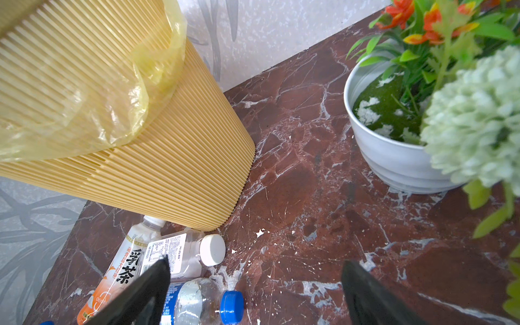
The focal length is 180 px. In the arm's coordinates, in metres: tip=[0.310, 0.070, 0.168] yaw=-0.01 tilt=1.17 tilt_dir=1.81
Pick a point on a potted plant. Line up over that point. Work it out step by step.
Potted plant: at (405, 67)
Spot straight below the gripper: (320, 289)
Offset right in the picture ≈ 0.115 m
Offset up in the picture ≈ 0.112 m
Picture right, in the arm's axes = (cos(yaw), sin(yaw)) = (cos(-0.01), sin(-0.01)) = (1.000, -0.010)
Picture up, in the arm's axes = (-sin(yaw), cos(yaw)) = (0.010, 1.000)
Move = offset right · picture right + offset up · picture up = 0.115 · (1.000, -0.010) + 0.112 · (0.010, 1.000) = (0.116, 0.111) m
New position = tip + move = (0.310, 0.070) + (0.116, 0.111) = (0.426, 0.181) m
Length of the move = √(0.116² + 0.111²) = 0.161 m
Lined up before moving (within 0.02 m)? 0.161 ≥ 0.02, so no
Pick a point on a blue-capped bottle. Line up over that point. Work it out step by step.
Blue-capped bottle: at (197, 304)
Spot straight below the gripper: (320, 289)
Offset right in the picture ≈ -0.137 m
Offset up in the picture ≈ -0.011 m
Picture right, in the arm's axes = (cos(yaw), sin(yaw)) = (cos(-0.01), sin(-0.01)) = (1.000, -0.010)
Picture up, in the arm's axes = (-sin(yaw), cos(yaw)) = (0.010, 1.000)
Move = offset right · picture right + offset up · picture up = -0.137 · (1.000, -0.010) + (-0.011) · (0.010, 1.000) = (-0.137, -0.010) m
New position = tip + move = (0.310, 0.070) + (-0.137, -0.010) = (0.173, 0.060) m
Length of the move = √((-0.137)² + (-0.010)²) = 0.137 m
Lined up before moving (within 0.02 m)? 0.137 ≥ 0.02, so no
